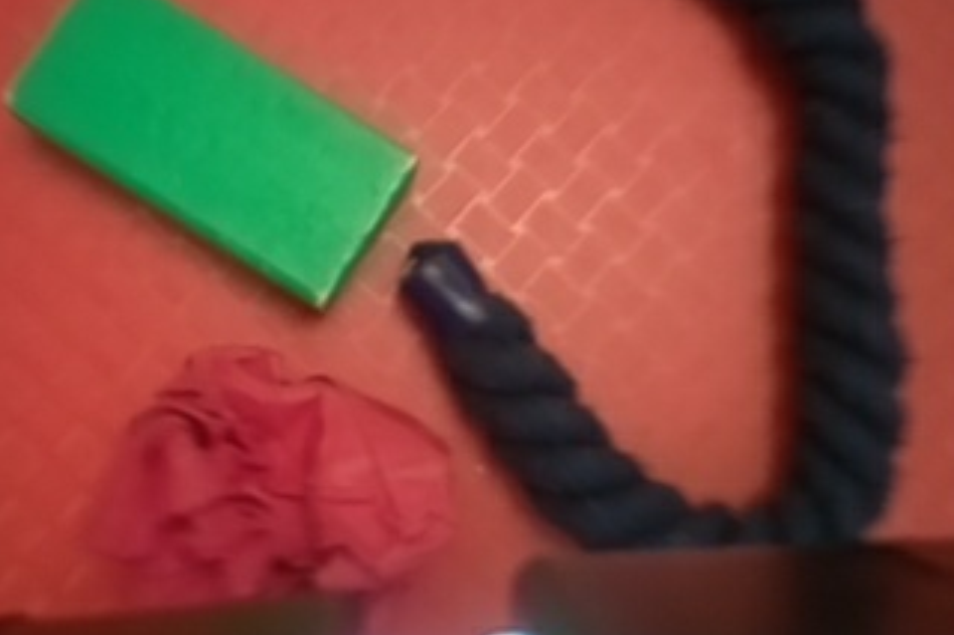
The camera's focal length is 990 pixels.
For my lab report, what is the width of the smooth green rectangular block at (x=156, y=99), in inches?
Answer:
About 1.1 inches, judging by the image.
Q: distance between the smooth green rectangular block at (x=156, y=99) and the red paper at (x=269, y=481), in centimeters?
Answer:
Looks like 6.2 centimeters.
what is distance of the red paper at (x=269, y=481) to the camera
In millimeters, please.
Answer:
Maybe 148 millimeters.
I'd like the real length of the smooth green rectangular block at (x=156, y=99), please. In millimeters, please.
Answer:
It comes to about 60 millimeters.
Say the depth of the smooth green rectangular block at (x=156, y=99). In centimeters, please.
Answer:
Maybe 15.3 centimeters.
